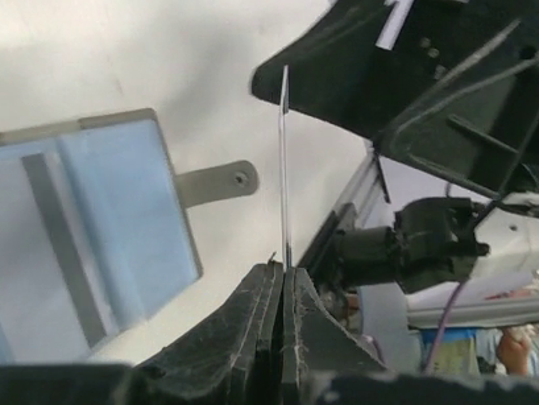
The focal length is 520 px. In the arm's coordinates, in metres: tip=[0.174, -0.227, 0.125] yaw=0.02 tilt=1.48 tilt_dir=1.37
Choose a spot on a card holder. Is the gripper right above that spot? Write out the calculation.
Card holder: pixel (58, 230)
Spot straight below the gripper: (3, 310)
Offset right in the picture: about 0.015 m
Offset up in the picture: about 0.039 m
Picture right, in the arm's axes = (cos(yaw), sin(yaw)) = (cos(0.02), sin(0.02)) = (1.000, 0.020)
Picture up, in the arm's axes = (-sin(yaw), cos(yaw)) = (-0.020, 1.000)
Move = offset right * picture right + offset up * picture up = 0.015 * (1.000, 0.020) + 0.039 * (-0.020, 1.000) = (0.014, 0.039) m
New position = tip + move = (0.174, -0.227) + (0.014, 0.039) = (0.188, -0.188) m
Length of the move = sqrt(0.014^2 + 0.039^2) = 0.041 m
Lined up (within 0.02 m)? 0.041 >= 0.02, so no
